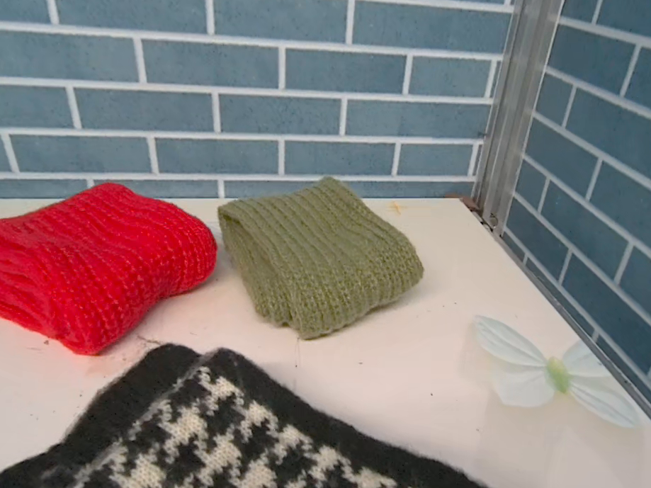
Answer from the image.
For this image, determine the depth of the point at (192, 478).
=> 6.9 in
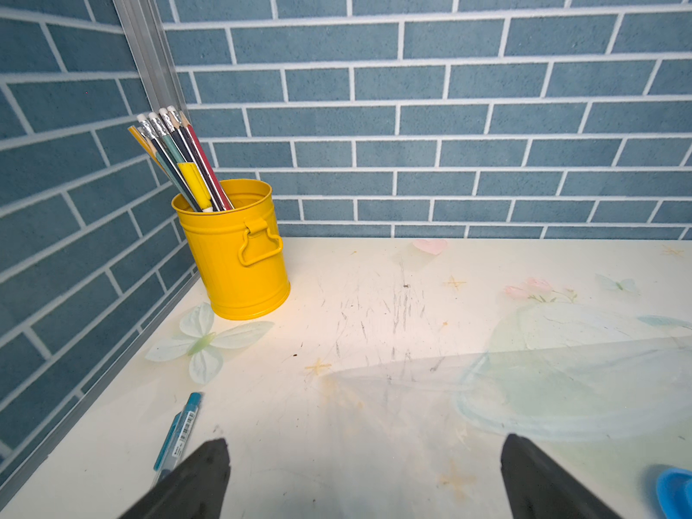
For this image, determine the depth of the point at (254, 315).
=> 13.5 in
